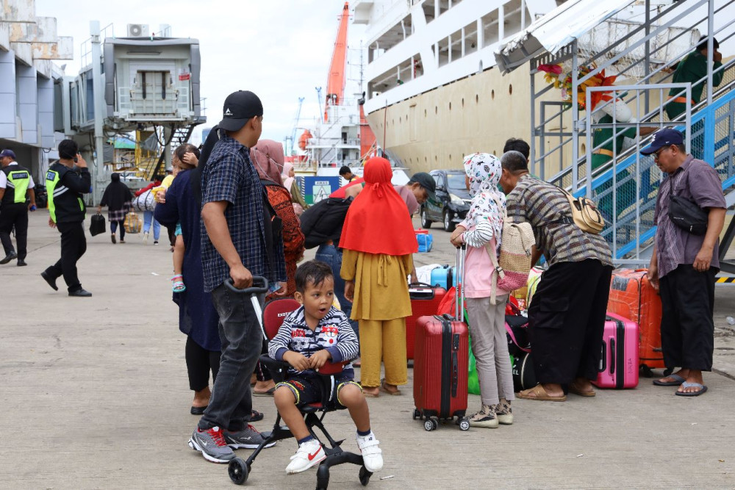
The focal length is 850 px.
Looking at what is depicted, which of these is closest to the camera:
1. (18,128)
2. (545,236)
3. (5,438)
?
(5,438)

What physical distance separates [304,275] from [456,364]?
4.17 feet

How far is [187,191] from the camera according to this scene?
489cm

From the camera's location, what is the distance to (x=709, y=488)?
4.12 m

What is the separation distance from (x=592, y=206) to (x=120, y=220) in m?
15.6

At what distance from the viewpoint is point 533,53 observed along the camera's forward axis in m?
8.83

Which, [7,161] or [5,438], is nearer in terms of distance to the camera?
[5,438]

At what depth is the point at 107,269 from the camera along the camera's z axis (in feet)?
45.9

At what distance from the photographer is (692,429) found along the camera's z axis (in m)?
5.18

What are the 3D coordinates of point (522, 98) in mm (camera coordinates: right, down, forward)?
(4656, -4402, 25625)

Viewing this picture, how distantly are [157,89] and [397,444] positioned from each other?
105 ft

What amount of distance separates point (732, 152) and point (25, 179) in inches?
411

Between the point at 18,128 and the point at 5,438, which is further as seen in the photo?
the point at 18,128

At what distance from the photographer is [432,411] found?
5113 millimetres

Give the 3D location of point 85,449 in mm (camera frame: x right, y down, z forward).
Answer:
(-1544, 1119, 4664)

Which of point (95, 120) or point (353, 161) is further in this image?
point (353, 161)

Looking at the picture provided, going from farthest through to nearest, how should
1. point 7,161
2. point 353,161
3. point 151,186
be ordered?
point 353,161 > point 151,186 > point 7,161

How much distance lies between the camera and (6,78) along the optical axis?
31.3 meters

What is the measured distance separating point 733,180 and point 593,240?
3.57 m

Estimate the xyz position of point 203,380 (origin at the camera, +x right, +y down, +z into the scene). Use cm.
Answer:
(-100, 83, 520)

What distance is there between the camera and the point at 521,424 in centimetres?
525

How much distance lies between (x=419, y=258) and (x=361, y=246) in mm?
9412

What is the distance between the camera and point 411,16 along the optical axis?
141 ft
